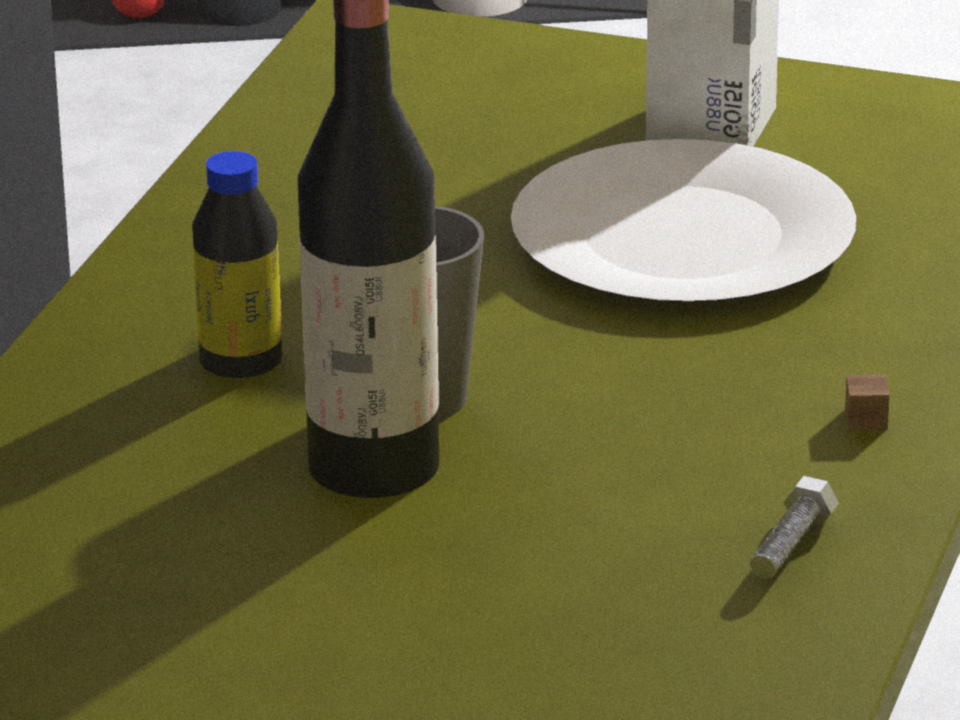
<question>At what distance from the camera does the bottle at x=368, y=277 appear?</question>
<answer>215 centimeters</answer>
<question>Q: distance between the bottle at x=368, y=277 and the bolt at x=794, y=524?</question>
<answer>27 centimeters</answer>
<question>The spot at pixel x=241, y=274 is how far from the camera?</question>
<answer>230 centimeters</answer>
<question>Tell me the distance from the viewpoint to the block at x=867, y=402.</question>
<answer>227 centimeters</answer>
